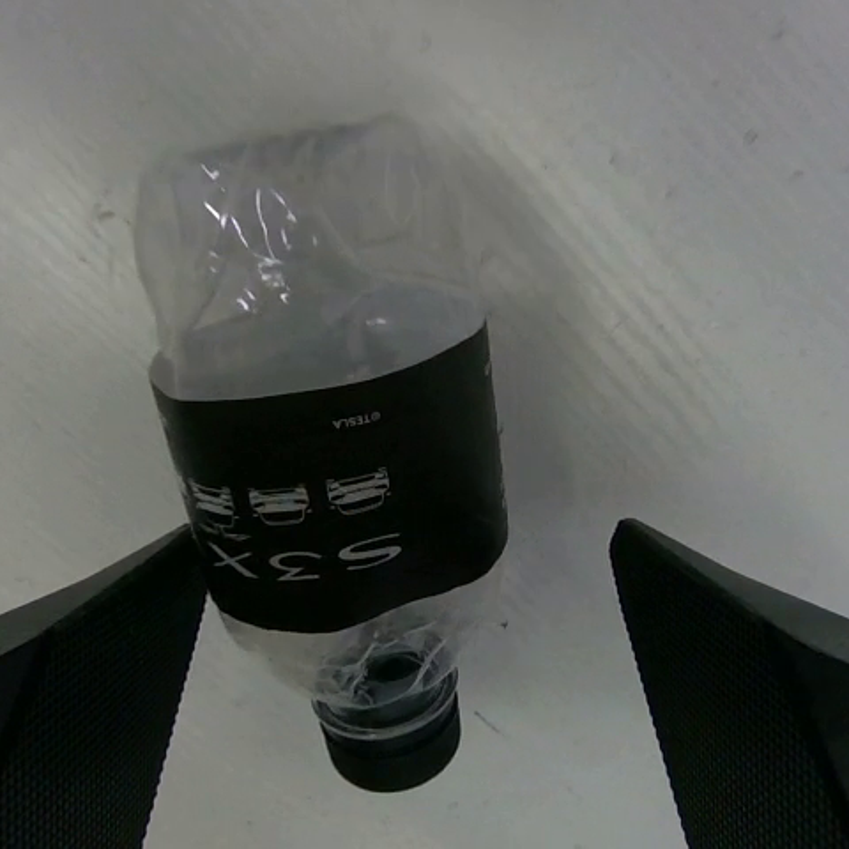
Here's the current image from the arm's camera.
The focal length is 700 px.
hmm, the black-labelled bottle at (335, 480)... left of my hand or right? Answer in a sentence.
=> Relative to my fingers, the black-labelled bottle at (335, 480) is on my left.
